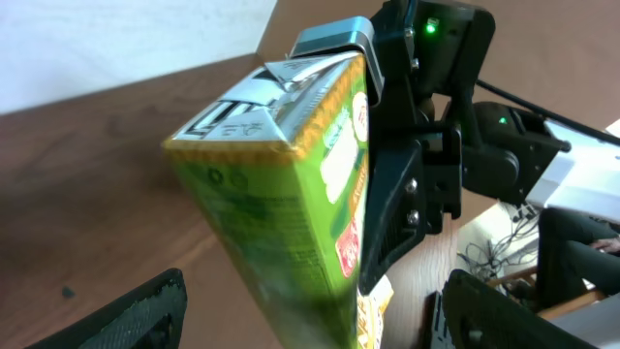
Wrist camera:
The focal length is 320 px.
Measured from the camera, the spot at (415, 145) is 16.8 centimetres away.
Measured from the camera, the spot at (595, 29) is 61.1 centimetres away.
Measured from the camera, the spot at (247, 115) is 7.1 centimetres away.
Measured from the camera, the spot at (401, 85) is 17.0 centimetres away.
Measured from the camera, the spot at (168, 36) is 62.8 centimetres away.
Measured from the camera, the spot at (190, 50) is 71.6 centimetres away.
